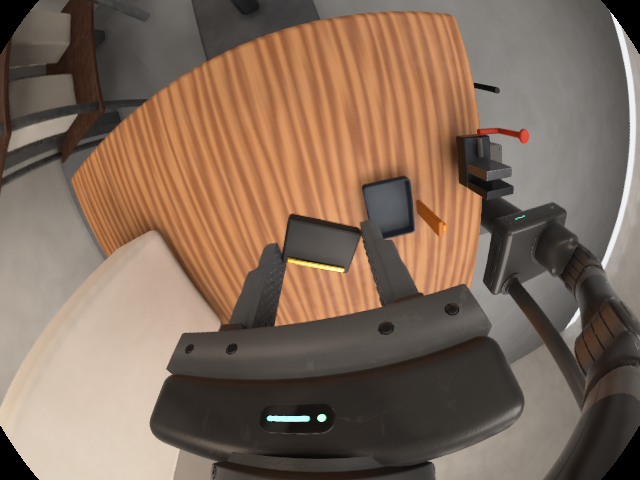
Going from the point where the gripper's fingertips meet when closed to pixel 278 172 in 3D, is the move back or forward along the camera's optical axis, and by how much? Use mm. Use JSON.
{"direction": "forward", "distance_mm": 201}

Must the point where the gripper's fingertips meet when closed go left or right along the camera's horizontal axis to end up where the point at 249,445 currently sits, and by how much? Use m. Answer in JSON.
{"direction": "left", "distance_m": 0.018}

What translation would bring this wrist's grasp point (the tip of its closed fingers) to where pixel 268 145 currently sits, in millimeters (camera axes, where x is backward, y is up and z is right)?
(-178, 156, -84)

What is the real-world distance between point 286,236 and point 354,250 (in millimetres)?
45

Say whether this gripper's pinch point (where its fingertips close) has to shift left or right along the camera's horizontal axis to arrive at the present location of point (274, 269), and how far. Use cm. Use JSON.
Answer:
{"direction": "left", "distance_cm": 2.9}

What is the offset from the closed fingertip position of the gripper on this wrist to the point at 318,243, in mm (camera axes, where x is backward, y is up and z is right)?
(11, 1, -2)

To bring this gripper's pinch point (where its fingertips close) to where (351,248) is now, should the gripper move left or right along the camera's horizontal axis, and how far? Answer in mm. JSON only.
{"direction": "right", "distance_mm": 20}

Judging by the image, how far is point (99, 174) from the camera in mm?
331

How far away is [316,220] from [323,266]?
32 millimetres

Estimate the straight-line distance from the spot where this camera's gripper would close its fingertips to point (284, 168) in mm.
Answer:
239

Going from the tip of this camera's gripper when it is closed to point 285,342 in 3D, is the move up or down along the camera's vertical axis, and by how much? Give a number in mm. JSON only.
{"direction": "down", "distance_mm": 29}

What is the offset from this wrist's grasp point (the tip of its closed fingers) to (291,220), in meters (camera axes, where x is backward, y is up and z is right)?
(0.019, 0.015, -0.018)

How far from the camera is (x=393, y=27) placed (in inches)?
8.87

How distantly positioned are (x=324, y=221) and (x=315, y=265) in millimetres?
30

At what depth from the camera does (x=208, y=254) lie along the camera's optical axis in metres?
0.439

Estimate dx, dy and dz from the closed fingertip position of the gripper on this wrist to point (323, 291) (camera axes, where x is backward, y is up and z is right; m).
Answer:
(-0.332, -0.112, 0.007)

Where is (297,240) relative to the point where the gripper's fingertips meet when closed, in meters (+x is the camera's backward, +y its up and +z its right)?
(0.012, 0.003, -0.015)

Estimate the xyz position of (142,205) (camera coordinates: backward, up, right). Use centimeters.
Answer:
(-37.8, 7.6, -39.0)

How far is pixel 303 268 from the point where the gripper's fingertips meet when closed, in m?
0.307

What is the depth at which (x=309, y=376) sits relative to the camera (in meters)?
0.053
